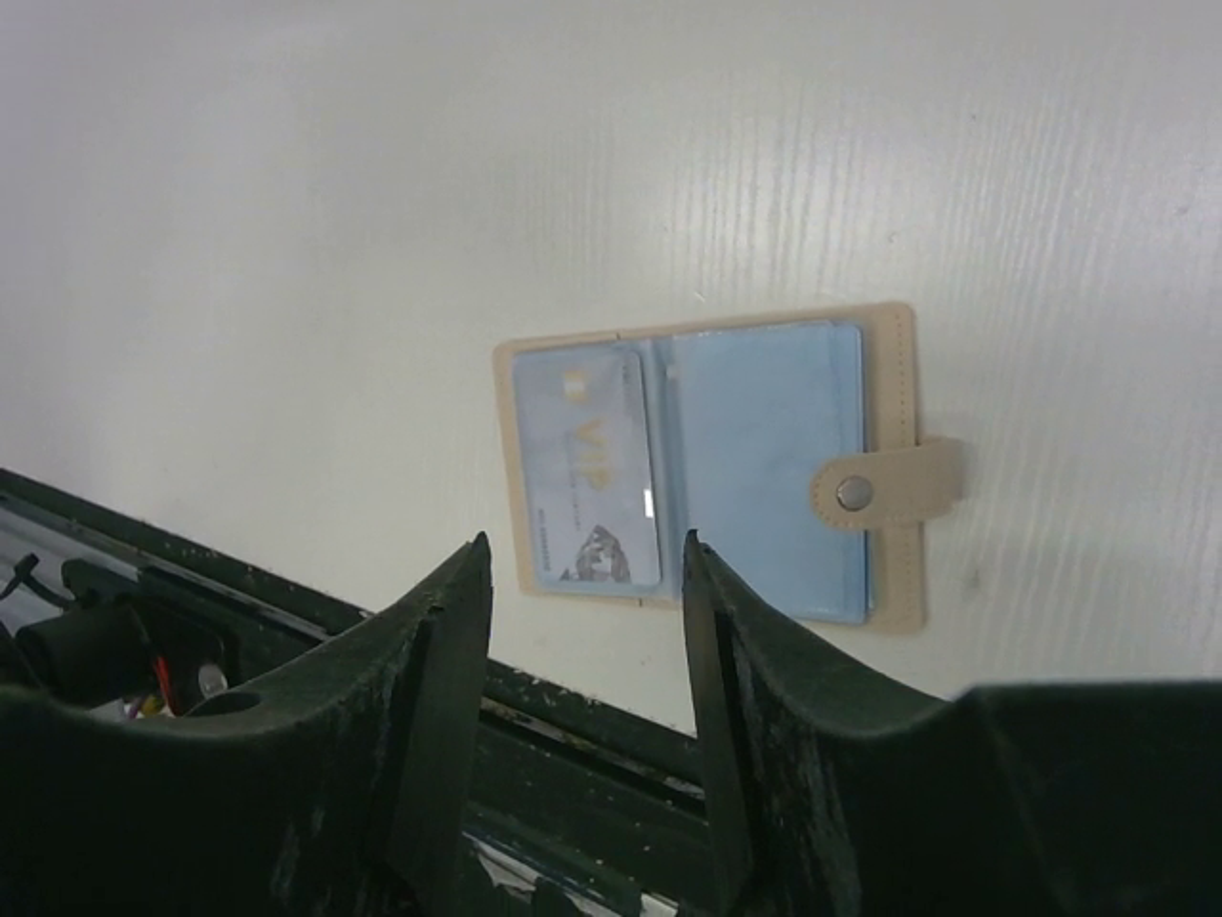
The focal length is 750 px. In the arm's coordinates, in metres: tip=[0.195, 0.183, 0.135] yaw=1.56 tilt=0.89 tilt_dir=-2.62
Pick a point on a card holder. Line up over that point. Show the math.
Card holder: pixel (760, 430)
Where the gripper would land: (782, 479)
Error right in the picture ≈ -0.007 m
Error up in the picture ≈ 0.016 m
Picture right, in the arm's axes = (cos(yaw), sin(yaw)) = (cos(1.56), sin(1.56)) = (0.011, 1.000)
Picture up, in the arm's axes = (-sin(yaw), cos(yaw)) = (-1.000, 0.011)
Move = error right * picture right + error up * picture up = -0.007 * (0.011, 1.000) + 0.016 * (-1.000, 0.011) = (-0.016, -0.007) m
Target = tip + move = (0.195, 0.183) + (-0.016, -0.007) = (0.179, 0.176) m
Length of the move = sqrt((-0.016)^2 + (-0.007)^2) = 0.017 m
Lined up to begin with (within 0.02 m)? 0.017 < 0.02, so yes
